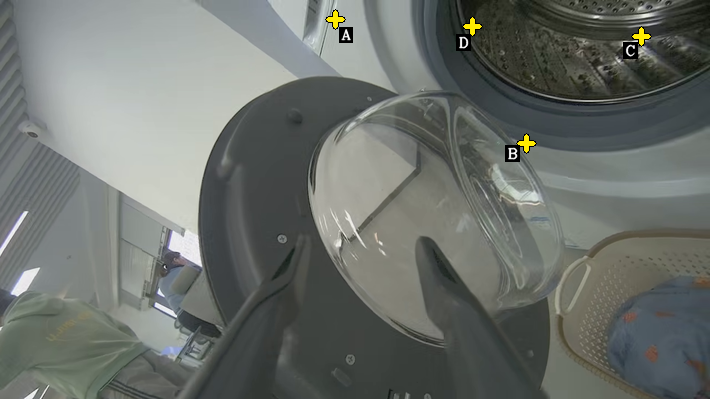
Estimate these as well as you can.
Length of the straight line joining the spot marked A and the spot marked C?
I'd say 36.0 cm.
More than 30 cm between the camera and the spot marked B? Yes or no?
Yes
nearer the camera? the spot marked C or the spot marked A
The spot marked C is in front.
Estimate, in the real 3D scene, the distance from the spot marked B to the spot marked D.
Roughly 17.6 cm in a straight line.
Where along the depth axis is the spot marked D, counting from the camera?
Roughly 35.5 cm.
